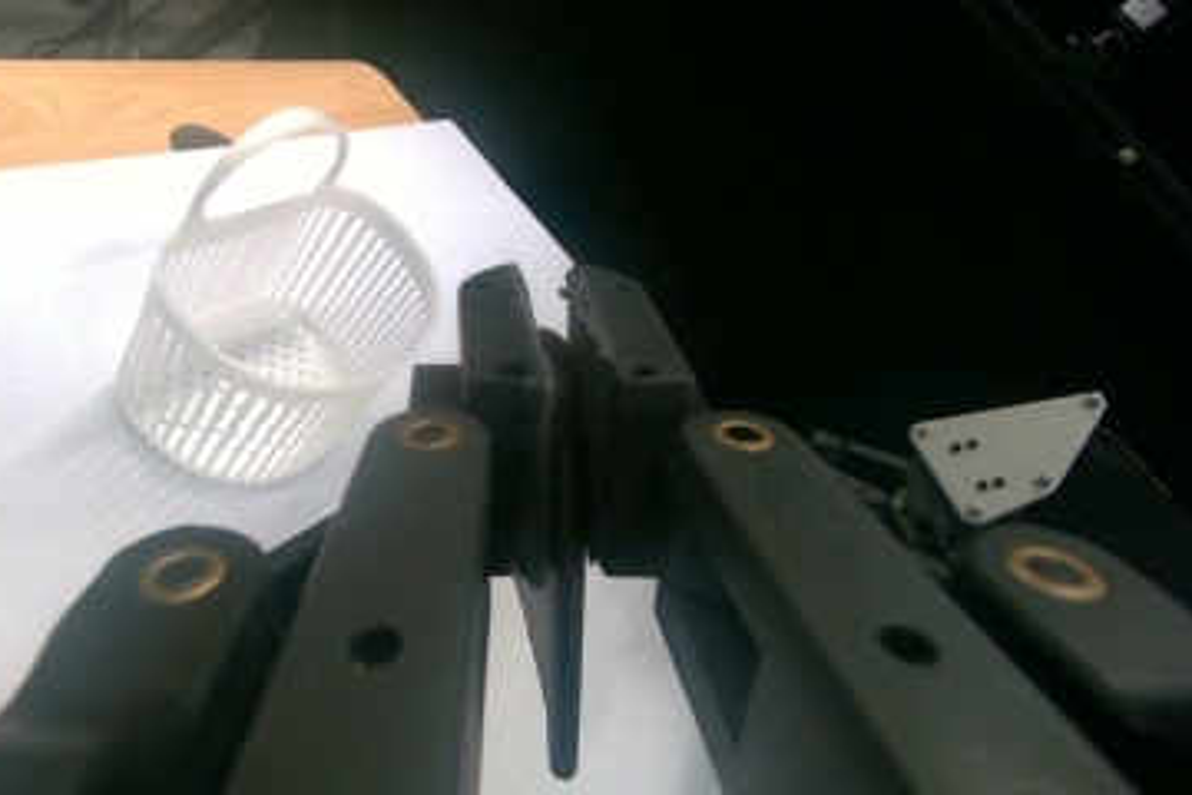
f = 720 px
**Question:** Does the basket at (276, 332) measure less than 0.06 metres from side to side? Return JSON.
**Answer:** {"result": false}

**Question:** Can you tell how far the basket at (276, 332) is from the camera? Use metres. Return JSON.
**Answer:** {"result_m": 0.397}

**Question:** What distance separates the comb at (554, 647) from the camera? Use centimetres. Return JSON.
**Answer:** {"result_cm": 10.5}

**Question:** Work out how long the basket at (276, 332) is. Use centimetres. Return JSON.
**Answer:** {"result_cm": 15.4}

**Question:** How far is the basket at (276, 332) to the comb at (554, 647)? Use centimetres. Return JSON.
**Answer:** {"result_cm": 32.7}

